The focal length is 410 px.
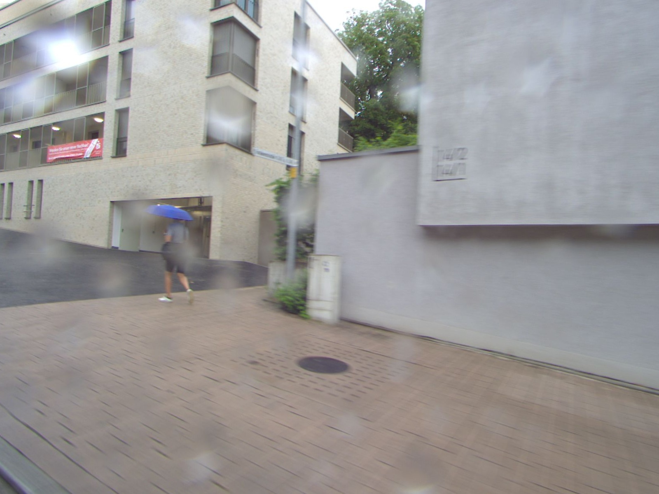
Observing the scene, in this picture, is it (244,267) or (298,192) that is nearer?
(298,192)

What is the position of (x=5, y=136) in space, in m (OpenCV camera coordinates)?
(-20.52, -6.72, 26.03)

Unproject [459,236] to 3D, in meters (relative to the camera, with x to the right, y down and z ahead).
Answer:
(2.18, -0.16, 6.82)

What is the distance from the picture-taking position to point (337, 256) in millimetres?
7454

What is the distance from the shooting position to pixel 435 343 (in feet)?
22.2

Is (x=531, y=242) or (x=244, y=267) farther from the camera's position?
(x=244, y=267)

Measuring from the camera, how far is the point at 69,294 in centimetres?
782

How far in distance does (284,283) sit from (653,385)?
6.26 m

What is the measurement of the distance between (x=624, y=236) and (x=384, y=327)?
3844mm

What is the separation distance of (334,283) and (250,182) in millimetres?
12338

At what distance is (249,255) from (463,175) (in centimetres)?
1345

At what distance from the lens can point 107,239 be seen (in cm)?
2052

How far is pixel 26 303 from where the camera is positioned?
6.91m

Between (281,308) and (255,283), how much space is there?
4.44 metres

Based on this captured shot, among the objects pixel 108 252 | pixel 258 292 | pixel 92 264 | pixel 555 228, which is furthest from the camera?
pixel 108 252

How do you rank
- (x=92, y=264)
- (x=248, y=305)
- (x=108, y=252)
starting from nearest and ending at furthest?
1. (x=248, y=305)
2. (x=92, y=264)
3. (x=108, y=252)

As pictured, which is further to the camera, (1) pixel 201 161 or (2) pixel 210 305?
(1) pixel 201 161

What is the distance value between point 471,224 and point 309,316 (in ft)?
10.6

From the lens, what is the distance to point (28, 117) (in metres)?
24.8

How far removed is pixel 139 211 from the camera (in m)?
22.0

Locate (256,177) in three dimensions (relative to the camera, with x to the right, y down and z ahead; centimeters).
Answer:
(-338, -310, 1899)

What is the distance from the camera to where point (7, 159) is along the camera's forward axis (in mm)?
25607

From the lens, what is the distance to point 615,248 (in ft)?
18.8
